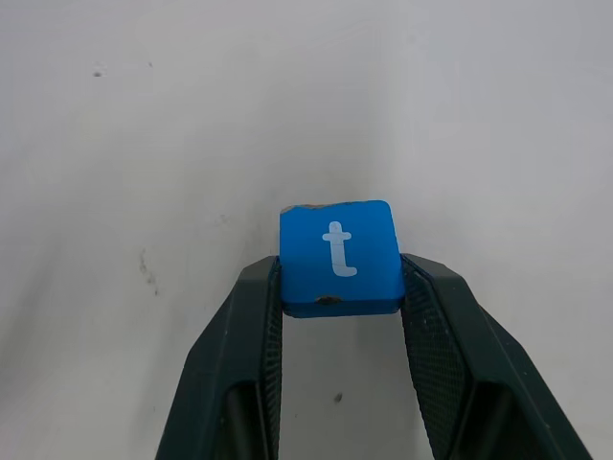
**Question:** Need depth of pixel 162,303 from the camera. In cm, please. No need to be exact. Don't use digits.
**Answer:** Thirteen centimetres.

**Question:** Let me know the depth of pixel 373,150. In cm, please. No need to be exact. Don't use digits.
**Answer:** Sixteen centimetres.

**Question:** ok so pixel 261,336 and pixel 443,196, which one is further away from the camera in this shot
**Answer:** Pixel 443,196.

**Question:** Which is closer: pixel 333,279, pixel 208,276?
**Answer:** Pixel 333,279.

